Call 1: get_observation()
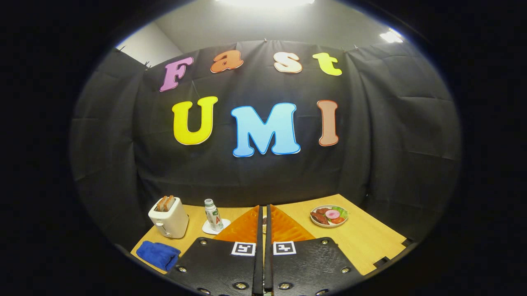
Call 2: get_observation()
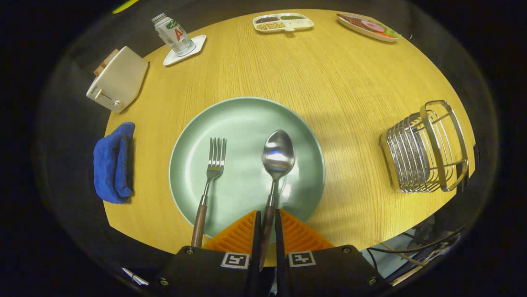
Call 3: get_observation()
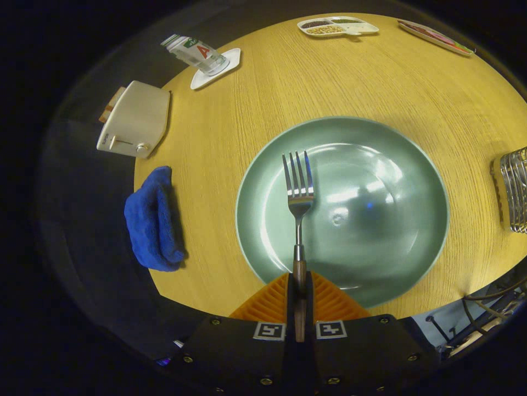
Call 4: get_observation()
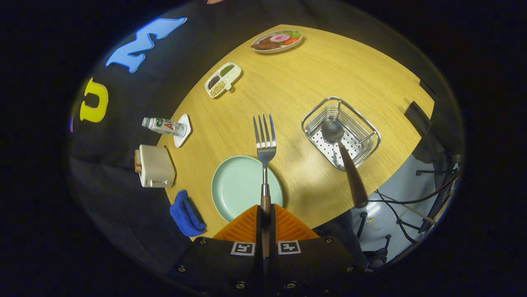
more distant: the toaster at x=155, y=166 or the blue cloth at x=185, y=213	the toaster
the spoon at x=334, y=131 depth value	21.1 cm
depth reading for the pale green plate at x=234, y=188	31.3 cm
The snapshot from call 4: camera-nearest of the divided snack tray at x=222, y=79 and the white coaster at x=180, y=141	the divided snack tray
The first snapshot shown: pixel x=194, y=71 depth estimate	66.3 cm
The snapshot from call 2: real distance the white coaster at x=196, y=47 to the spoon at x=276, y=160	41.2 cm
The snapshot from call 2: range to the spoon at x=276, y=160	17.3 cm
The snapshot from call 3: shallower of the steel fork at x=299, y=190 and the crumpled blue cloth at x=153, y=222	the steel fork
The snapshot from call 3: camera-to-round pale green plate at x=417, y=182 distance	11.0 cm
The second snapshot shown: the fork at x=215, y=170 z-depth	19.1 cm
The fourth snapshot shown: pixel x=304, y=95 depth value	27.0 cm
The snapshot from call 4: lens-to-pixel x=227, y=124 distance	37.1 cm
